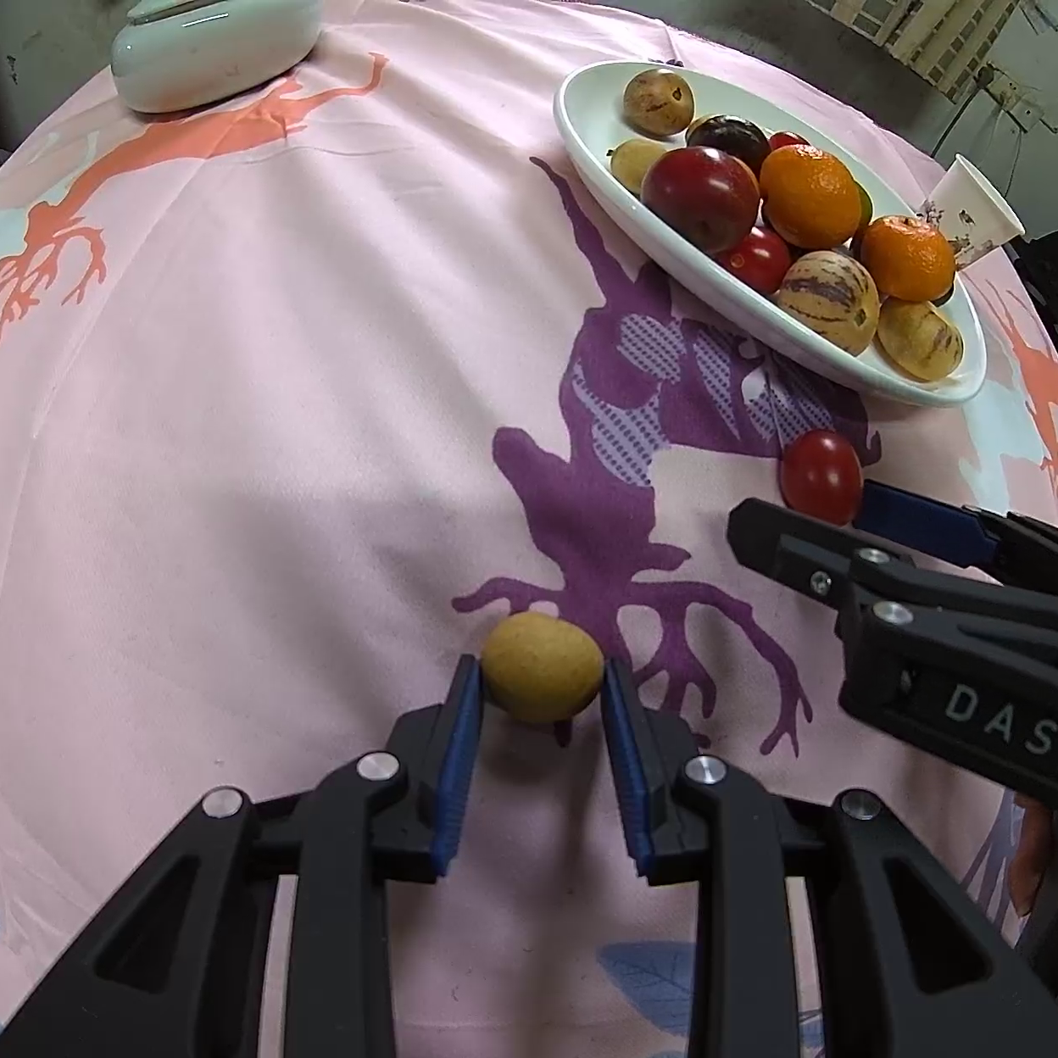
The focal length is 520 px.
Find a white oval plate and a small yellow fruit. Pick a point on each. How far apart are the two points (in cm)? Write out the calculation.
White oval plate: at (589, 97), depth ≈ 19.0 cm
Small yellow fruit: at (542, 667), depth ≈ 11.4 cm
Offset across the image ≈ 25.0 cm
Depth offset = 19.0 - 11.4 = 7.6 cm
Total distance = √(offset across the image² + depth offset²) = √(25.0² + 7.6²) = 26.1 cm
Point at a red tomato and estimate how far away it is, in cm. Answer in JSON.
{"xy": [820, 468], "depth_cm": 14.6}
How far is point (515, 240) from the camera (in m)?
0.170
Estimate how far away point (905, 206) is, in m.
0.229
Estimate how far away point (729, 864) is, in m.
0.057
